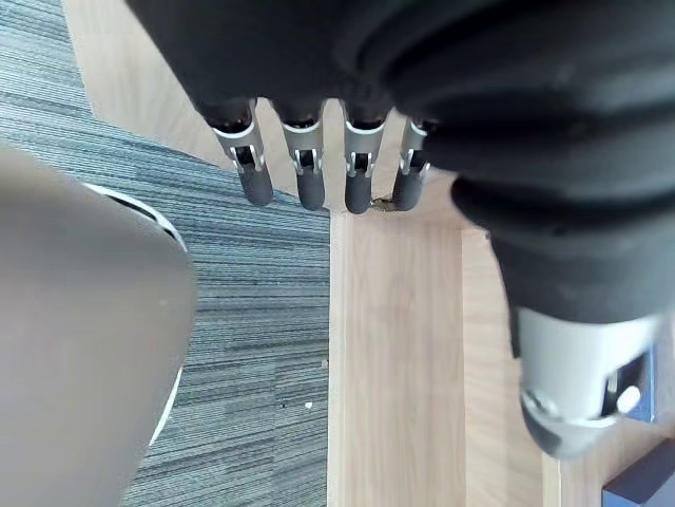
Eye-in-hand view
Operator: Does point (x=211, y=266) sit beyond the 26 cm mark from the camera?
Robot: yep
Operator: Does point (x=272, y=491) sit beyond the 100 cm mark from the camera?
Robot: nope
Operator: Does point (x=66, y=110) sit beyond the 90 cm mark from the camera?
Robot: nope
